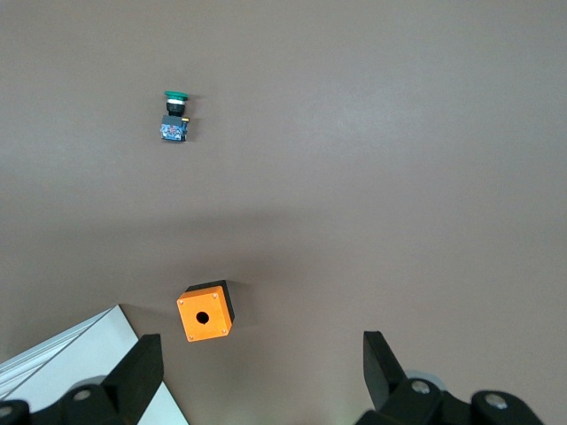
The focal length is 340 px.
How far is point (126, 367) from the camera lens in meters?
0.12

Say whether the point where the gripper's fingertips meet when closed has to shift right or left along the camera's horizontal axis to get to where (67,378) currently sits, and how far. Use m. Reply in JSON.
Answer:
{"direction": "left", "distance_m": 0.287}

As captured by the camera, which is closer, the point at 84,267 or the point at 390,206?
the point at 390,206

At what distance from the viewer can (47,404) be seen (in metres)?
0.42

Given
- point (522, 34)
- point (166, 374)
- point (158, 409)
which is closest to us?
point (522, 34)

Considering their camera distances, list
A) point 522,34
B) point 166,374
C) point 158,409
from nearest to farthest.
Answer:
point 522,34 < point 158,409 < point 166,374

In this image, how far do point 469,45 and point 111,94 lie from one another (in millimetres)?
600

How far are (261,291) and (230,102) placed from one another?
339 millimetres

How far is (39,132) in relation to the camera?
0.60 metres

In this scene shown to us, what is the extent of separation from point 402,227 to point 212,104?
0.39 metres

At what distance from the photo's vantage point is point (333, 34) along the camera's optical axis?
1.813ft

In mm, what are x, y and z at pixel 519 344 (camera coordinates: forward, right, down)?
(623, 429, 240)

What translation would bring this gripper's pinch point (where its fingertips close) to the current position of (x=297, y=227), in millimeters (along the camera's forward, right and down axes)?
(443, 31, -35)

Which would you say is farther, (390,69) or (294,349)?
(294,349)

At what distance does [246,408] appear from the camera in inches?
26.38

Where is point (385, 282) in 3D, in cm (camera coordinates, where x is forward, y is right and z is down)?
(61.5, 18.0, 12.3)

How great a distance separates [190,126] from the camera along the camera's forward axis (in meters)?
0.59

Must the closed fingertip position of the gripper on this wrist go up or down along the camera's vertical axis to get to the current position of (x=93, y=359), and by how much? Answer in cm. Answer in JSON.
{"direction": "down", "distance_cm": 16.3}

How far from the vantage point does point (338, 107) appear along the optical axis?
57.1 centimetres

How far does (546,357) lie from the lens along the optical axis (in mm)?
624

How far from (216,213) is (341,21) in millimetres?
381

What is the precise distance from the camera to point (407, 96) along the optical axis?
56.3cm

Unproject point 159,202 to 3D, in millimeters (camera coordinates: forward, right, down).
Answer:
(611, -224, -21)

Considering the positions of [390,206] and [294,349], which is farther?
[294,349]

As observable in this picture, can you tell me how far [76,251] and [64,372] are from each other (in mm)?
239

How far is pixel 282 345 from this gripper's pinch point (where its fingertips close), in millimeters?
517

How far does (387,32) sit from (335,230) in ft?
1.10
